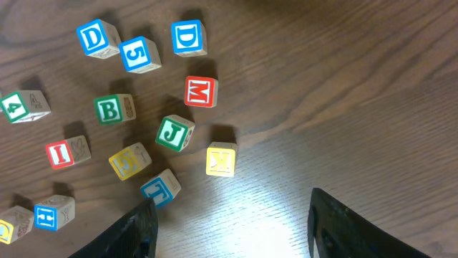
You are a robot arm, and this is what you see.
> Can you tell me the distance from the gripper's fingers to the green-edged cube at [115, 108], in millimetres? Just the number.
208
> distance left right from fingers to the yellow-faced cube at [222, 150], in millimetres? Just the number. Use signs: + is right.
-6
> How far ahead of the fingertips, along the gripper's axis, is the yellow-faced cube at [222, 150], in millimetres? Just the number.
143
